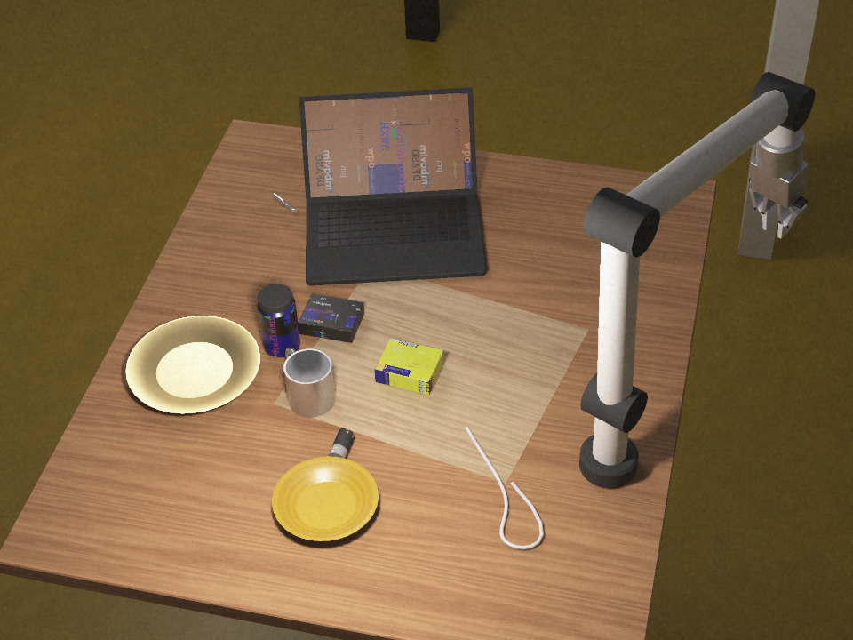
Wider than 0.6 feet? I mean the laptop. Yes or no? Yes.
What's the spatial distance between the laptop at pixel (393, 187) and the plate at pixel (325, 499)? 2.3 feet.
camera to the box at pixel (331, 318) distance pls 7.8 feet.
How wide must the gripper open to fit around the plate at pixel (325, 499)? 0.5 feet.
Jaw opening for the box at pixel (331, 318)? 0.3 feet.
